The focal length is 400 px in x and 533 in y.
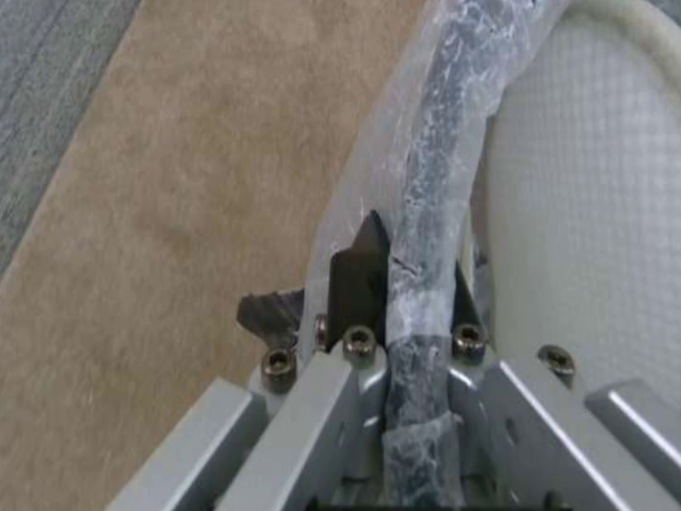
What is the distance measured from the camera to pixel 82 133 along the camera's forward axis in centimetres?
50.8

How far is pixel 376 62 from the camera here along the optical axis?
58.1 cm

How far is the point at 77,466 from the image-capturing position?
14.92 inches

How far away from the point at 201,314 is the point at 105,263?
12.0cm

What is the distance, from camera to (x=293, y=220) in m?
0.483

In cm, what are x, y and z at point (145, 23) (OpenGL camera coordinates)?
(-28.1, 25.1, -58.1)

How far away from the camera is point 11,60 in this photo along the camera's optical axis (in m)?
0.549

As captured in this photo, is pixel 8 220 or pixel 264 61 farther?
pixel 264 61

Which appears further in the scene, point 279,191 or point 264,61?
point 264,61

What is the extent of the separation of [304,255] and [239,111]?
184mm

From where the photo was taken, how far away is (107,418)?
39.5 cm

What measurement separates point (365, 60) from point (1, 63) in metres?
0.496

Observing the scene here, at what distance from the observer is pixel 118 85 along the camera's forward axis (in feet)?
1.762

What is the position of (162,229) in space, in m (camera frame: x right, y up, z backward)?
(-0.205, 0.022, -0.468)

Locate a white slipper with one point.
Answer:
(606, 210)

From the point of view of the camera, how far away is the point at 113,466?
0.381 meters

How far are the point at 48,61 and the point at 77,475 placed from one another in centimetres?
42.3

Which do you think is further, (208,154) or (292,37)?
(292,37)
